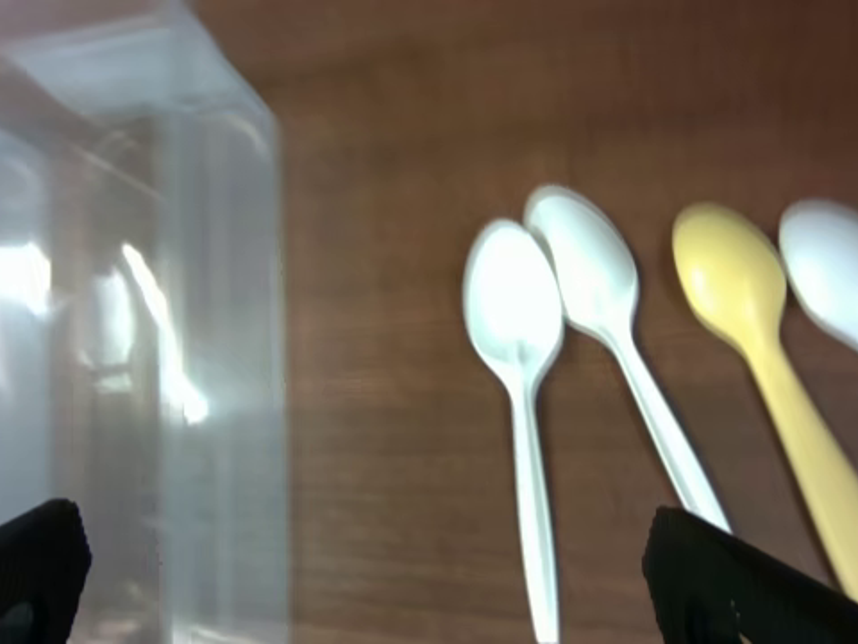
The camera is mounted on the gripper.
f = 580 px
Input: If someone pokes the left side of the pale spoon at (515, 315) from the camera's perspective, does it slide closer or farther with respect to the yellow plastic spoon at (730, 267)?
Output: closer
Input: When passing the yellow plastic spoon at (730, 267) over to the pale spoon at (515, 315), does the object travel leftward in the photo?
Output: yes
Input: Would a sideways shift to the camera's right take the gripper away from or toward the white plastic spoon at (594, 265)?
Output: toward
Input: If I nudge the white plastic spoon at (594, 265) horizontally to decrease its separation from the gripper, does it move right or left?
Output: left
